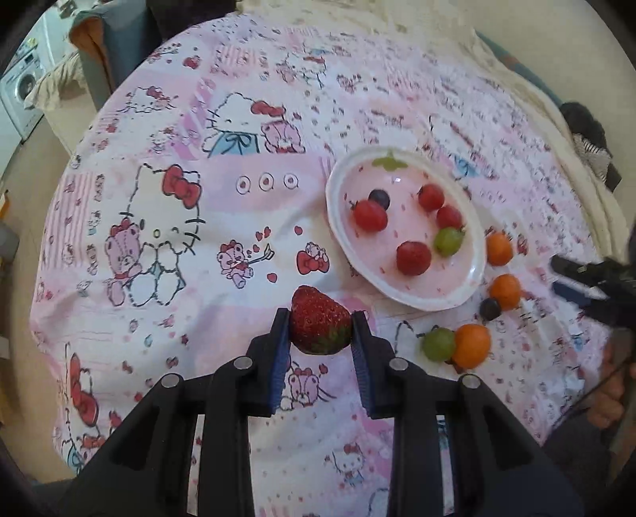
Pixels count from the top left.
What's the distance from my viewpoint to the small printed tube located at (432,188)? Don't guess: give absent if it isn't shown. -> absent
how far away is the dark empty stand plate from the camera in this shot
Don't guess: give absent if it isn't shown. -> absent
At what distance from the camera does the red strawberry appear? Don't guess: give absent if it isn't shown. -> 4.2 inches
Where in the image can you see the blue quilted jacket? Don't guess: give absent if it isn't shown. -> absent
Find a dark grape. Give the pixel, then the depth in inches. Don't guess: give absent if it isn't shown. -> (379,197), 9.5 inches
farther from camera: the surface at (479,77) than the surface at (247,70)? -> yes
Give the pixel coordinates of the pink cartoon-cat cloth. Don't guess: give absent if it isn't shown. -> (167,207)
